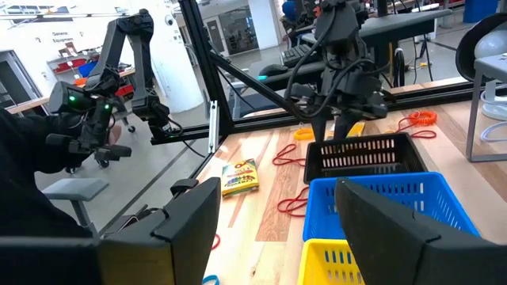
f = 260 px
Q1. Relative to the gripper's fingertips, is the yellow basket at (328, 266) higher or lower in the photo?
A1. The yellow basket at (328, 266) is lower in the photo.

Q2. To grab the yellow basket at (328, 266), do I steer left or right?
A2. Should be right.

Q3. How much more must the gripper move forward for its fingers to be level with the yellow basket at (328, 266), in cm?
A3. Still 10.4 cm.

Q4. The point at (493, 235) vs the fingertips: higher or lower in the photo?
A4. In the photo, the point at (493, 235) appears lower than the fingertips.

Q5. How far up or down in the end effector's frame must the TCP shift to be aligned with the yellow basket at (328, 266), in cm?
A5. The gripper should go 15.2 cm down.

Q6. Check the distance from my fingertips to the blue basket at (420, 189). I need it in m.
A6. 0.288 m in a straight line.

